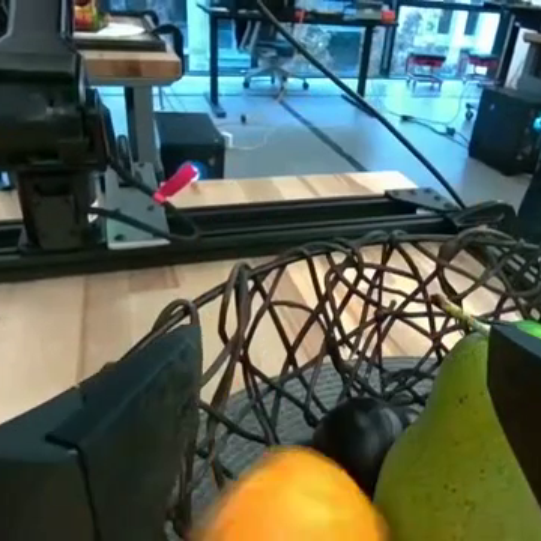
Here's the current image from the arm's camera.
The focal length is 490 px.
Is the pear seen at column 462, row 436 less than 25 millimetres from the gripper's fingertips?
[A] Yes
[B] No
Answer:
[B]
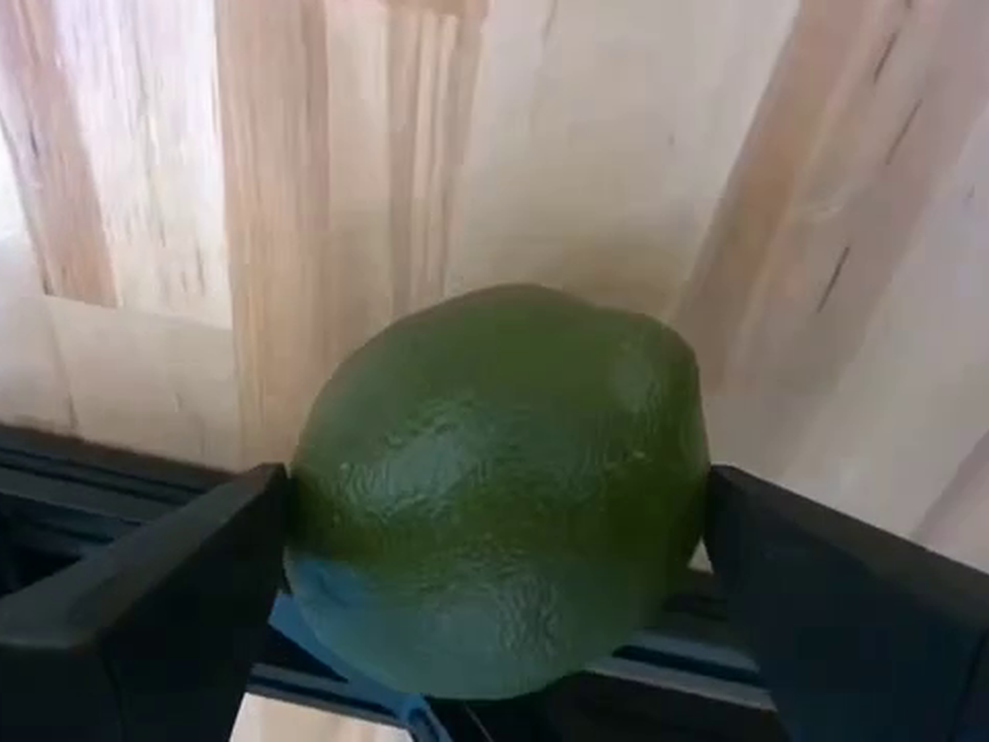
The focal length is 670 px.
Is the lime less than 13 millimetres from the gripper's fingertips?
[A] Yes
[B] No
Answer:
[B]
